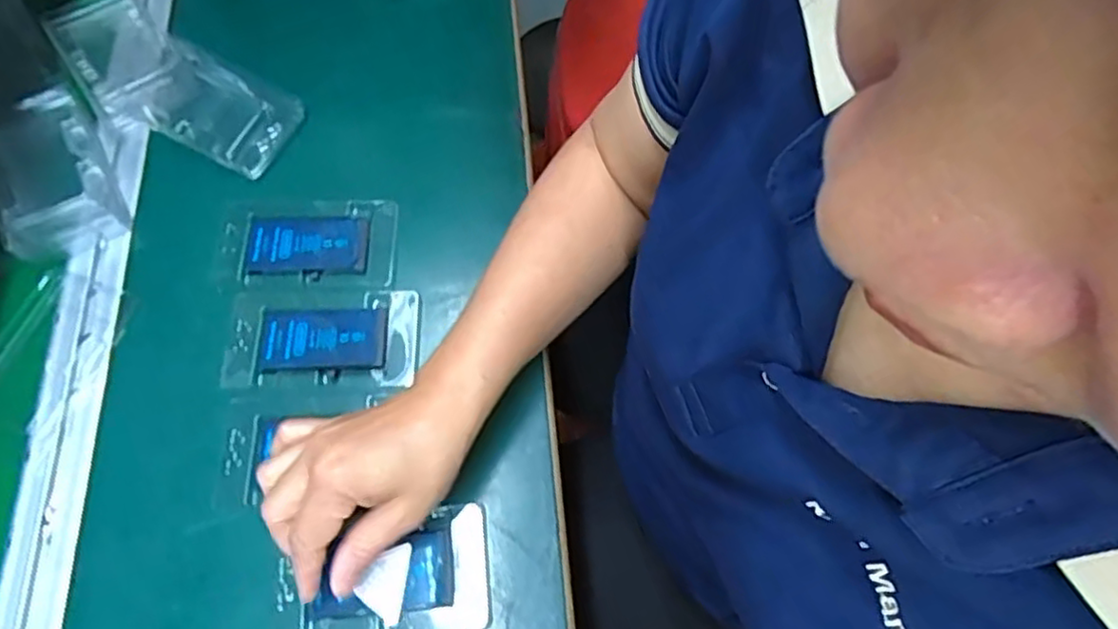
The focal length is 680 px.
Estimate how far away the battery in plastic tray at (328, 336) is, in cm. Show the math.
Endpoints: (228, 339), (419, 339)
True size ≈ 13.1 cm
Apparent size = 419 - 228 = 191 px
Distance from the camera = focal length · true size / apparent size = 680 · 13.1 / 191 = 46.6 cm
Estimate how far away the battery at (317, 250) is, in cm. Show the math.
Endpoints: (218, 245), (396, 244)
True size ≈ 13.1 cm
Apparent size = √((396 - 218)² + (245 - 244)²) = 178 px
Distance from the camera = focal length · true size / apparent size = 680 · 13.1 / 178 = 50.0 cm
